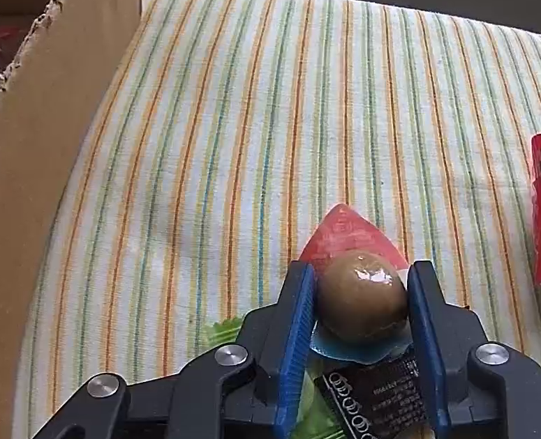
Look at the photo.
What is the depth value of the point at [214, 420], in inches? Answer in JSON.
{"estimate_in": 2.7}
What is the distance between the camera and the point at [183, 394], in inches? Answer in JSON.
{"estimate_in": 2.9}
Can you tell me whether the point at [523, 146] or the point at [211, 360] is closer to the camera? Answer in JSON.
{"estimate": "point at [211, 360]"}
